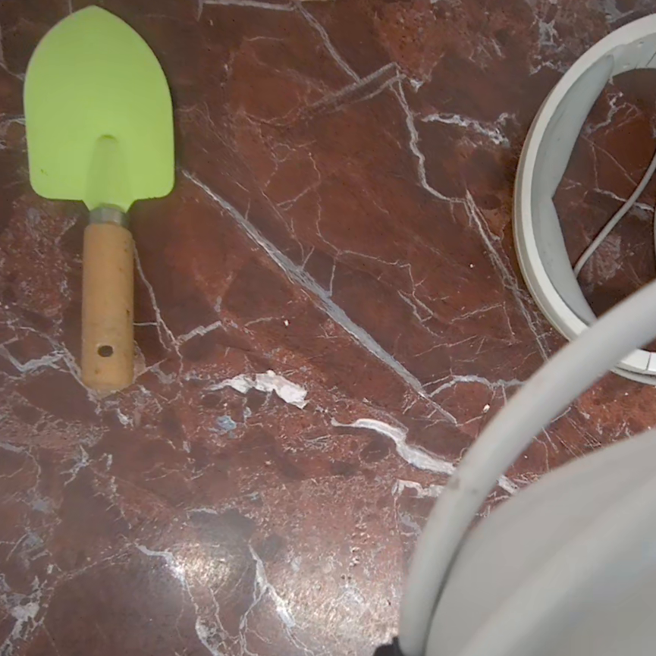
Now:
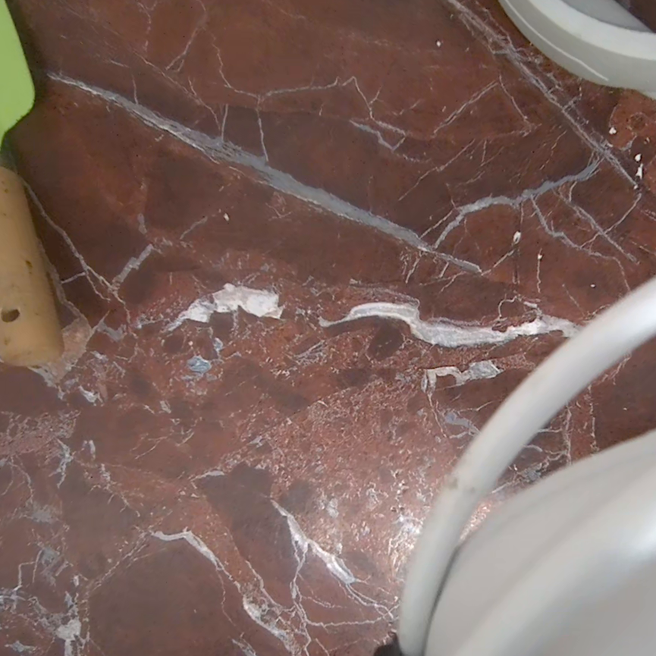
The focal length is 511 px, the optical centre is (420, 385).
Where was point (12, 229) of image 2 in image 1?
[123, 282]
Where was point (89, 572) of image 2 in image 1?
[65, 564]
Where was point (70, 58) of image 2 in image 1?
[204, 167]
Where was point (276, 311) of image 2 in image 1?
[301, 402]
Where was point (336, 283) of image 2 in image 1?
[352, 397]
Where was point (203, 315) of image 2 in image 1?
[243, 387]
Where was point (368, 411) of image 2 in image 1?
[347, 497]
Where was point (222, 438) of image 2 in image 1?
[225, 485]
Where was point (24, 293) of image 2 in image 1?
[120, 336]
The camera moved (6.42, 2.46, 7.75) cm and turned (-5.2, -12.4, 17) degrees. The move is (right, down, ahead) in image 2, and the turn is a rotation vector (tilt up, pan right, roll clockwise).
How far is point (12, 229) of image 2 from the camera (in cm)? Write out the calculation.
Match in image 1: (123, 282)
Lens distortion: small, but non-square pixels can throw off triangulation
Depth by eye ≈ 21.5 cm
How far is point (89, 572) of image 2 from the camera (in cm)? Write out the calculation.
Match in image 1: (65, 564)
Lens distortion: small, but non-square pixels can throw off triangulation
Depth by eye ≈ 25.9 cm
